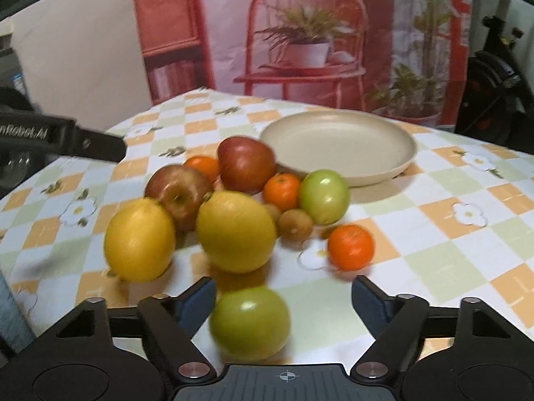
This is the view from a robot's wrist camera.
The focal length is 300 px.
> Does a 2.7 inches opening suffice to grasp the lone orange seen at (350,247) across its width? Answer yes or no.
Yes.
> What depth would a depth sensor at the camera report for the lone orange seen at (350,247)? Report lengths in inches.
About 8.6 inches.
